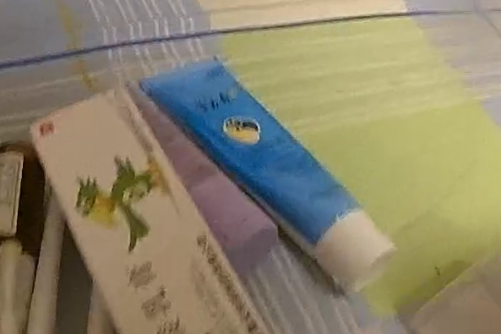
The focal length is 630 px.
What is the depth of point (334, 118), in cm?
30.9
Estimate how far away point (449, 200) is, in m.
0.294
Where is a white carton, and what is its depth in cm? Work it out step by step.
Location: (156, 267)
Opposite edges: (98, 293), (213, 234)
Size in the image = √((213 - 98)² + (293 - 234)²) = 129 px
Actual size ≈ 3.9 cm
Distance = focal length × actual size / size in the image = 630 × 3.9 / 129 = 19.0 cm
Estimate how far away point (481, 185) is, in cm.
30.3
